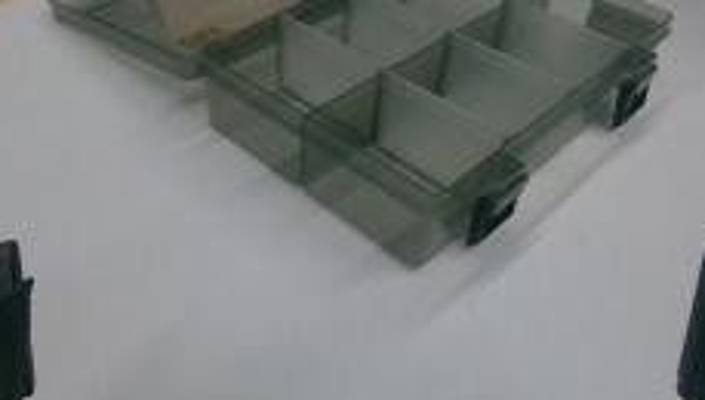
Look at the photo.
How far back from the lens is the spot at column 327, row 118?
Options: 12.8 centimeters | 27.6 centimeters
27.6 centimeters
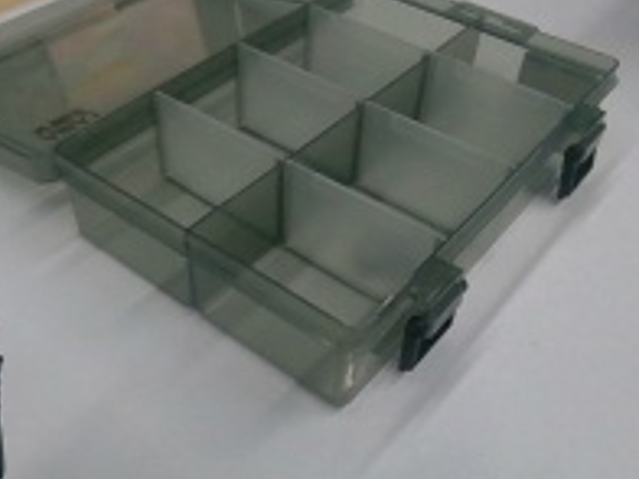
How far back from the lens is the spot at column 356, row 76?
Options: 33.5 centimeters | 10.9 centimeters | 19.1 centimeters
33.5 centimeters
